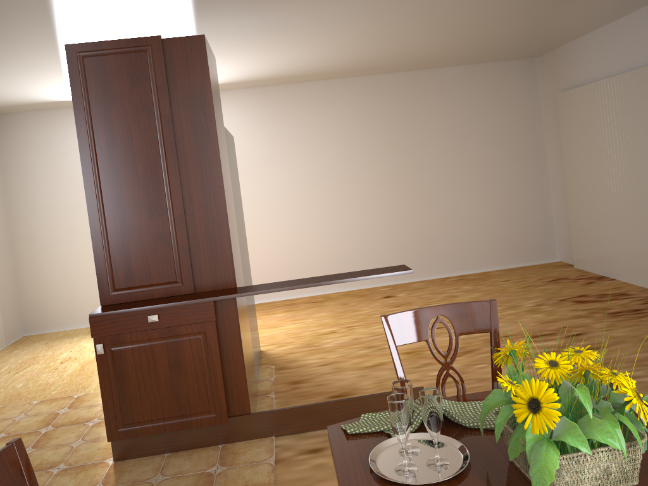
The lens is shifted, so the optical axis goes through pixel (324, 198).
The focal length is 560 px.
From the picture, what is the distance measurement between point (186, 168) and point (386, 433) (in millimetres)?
2104

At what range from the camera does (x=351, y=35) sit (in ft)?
14.8

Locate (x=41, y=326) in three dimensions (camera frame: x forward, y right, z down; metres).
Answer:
(6.24, -3.15, 1.43)

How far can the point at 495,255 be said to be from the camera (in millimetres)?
6685

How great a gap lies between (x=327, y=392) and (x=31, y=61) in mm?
3170

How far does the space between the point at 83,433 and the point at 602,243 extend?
495 cm

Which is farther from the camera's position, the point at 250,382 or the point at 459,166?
the point at 459,166

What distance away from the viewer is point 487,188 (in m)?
6.65

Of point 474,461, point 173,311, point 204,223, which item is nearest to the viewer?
point 474,461

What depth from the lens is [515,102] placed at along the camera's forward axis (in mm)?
6654

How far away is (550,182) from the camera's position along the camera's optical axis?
6.72 m

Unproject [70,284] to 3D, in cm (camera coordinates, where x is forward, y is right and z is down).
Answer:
(625, -283, 96)

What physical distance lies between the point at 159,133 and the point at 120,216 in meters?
0.49

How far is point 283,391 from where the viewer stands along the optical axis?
3637mm

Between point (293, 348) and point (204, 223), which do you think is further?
point (293, 348)

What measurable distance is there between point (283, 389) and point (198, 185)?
60.0 inches

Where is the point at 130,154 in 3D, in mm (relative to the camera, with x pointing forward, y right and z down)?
(2991, -1037, -236)

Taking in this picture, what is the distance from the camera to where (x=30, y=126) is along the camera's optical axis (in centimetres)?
616

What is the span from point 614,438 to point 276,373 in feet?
10.9

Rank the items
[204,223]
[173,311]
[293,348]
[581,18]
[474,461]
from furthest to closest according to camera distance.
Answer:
[581,18]
[293,348]
[204,223]
[173,311]
[474,461]

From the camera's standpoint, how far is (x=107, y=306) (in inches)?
117

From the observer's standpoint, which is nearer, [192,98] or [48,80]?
[192,98]

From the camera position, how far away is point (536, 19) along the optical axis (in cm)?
474
